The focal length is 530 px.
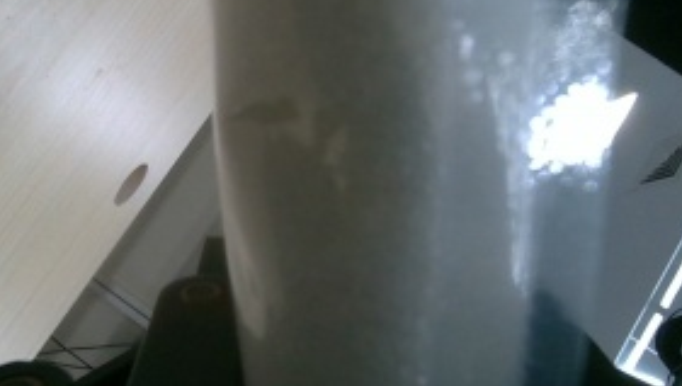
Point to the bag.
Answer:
(391, 125)

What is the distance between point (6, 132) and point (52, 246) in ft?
0.57

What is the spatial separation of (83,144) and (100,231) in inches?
6.67

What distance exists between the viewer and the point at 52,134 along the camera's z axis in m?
0.30

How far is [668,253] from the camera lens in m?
2.64

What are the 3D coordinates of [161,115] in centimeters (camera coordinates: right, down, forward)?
(-15.1, -6.6, 42.8)

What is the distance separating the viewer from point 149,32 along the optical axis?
322 mm

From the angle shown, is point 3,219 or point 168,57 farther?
point 168,57

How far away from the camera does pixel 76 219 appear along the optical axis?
1.347 feet

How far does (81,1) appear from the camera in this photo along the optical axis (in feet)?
0.80

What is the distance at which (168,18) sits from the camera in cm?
33.1

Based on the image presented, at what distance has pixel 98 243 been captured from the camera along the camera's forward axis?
0.49 m

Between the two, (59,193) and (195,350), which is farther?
(59,193)

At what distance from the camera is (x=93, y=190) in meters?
0.40

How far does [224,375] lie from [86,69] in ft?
0.90

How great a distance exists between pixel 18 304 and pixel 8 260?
85 mm

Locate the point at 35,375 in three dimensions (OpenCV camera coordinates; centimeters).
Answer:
(-3.9, 2.3, 6.4)

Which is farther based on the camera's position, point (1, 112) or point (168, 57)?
point (168, 57)
